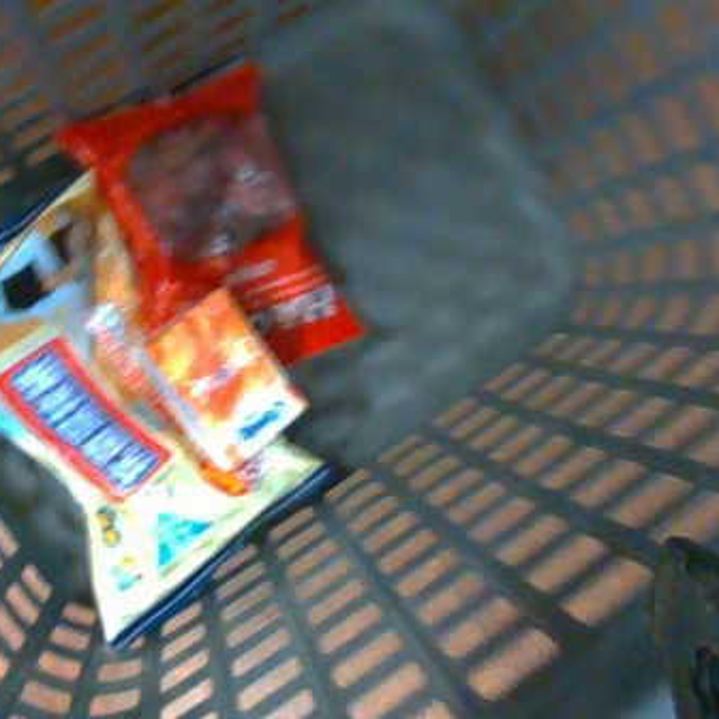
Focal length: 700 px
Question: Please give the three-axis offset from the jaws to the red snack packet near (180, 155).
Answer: The red snack packet near (180, 155) is 6.7 cm to the left, 0.0 cm up and 28.1 cm forward.

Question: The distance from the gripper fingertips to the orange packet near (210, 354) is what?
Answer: Around 23.6 cm to the orange packet near (210, 354).

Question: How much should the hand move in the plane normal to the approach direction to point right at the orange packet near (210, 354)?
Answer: To center the orange packet near (210, 354) on the tool axis, the gripper moves 4.8 cm to the left and 7.8 cm down.

